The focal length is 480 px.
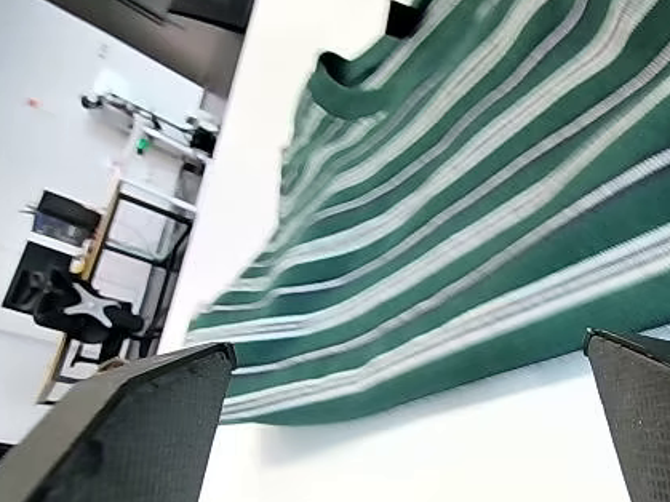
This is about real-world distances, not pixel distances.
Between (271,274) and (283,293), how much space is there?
0.115 feet

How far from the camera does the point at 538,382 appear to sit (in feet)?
0.45

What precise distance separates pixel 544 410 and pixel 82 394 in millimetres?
118

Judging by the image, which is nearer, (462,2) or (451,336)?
(451,336)

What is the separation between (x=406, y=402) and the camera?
18.2cm

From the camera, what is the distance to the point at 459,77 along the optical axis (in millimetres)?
245

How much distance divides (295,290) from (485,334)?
5.95 inches

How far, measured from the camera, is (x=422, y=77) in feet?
0.93

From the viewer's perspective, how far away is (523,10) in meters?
0.22

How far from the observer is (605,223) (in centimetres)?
13.4

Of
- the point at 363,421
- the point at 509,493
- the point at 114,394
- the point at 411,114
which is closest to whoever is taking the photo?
the point at 114,394

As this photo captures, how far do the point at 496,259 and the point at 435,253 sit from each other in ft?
0.12

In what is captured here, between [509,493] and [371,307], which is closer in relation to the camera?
[509,493]

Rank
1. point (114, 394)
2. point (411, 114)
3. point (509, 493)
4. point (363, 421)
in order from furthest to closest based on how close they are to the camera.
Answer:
point (411, 114), point (363, 421), point (509, 493), point (114, 394)

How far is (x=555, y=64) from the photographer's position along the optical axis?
0.19 metres

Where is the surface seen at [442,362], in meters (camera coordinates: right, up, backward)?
(0.039, -0.040, -0.169)

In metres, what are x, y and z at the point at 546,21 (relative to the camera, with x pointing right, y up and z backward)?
(0.084, 0.090, -0.201)

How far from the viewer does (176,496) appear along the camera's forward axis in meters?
0.07

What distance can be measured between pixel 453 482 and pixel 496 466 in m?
0.02

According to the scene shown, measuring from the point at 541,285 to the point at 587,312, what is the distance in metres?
0.02

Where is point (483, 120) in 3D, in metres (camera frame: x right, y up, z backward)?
(0.064, 0.055, -0.213)

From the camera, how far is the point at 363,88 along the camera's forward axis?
0.33 meters

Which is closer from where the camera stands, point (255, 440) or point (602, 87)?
point (602, 87)
